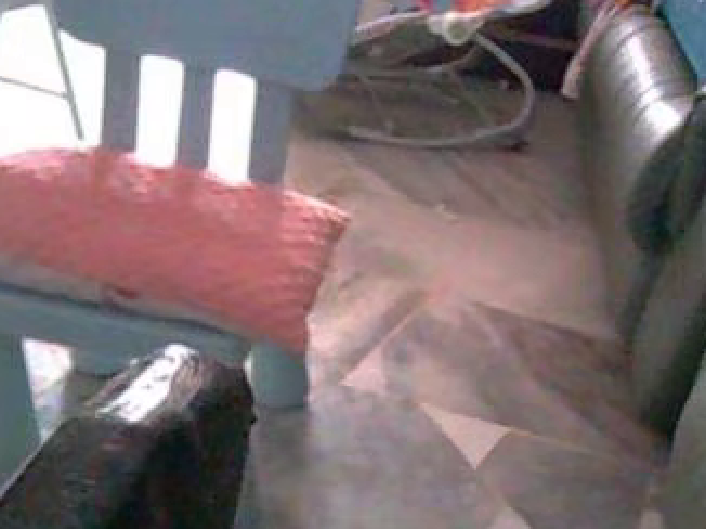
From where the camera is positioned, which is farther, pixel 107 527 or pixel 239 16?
pixel 239 16

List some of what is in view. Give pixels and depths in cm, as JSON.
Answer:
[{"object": "pillow", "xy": [109, 237], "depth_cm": 92.1}]

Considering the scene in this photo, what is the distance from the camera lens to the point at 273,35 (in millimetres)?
1020

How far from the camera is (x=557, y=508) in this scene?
111.3cm

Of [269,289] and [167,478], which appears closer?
[167,478]

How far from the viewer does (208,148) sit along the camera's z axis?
3.547 ft

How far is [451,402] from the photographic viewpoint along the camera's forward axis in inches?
50.34

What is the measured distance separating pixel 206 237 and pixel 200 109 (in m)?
0.207

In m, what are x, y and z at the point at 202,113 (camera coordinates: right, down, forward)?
(-0.170, -0.173, 1.069)

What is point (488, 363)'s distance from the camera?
1.363 metres

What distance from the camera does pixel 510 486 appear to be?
44.91 inches

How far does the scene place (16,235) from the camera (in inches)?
36.12

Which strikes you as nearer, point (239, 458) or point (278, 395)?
point (239, 458)

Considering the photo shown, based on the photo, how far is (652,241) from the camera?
3.981 feet

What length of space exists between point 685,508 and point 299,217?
0.511m

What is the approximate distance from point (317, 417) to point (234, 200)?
37.7 centimetres

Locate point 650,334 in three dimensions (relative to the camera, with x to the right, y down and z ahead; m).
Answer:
(0.427, 0.100, 1.218)

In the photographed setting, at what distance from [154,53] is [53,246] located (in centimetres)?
27.4
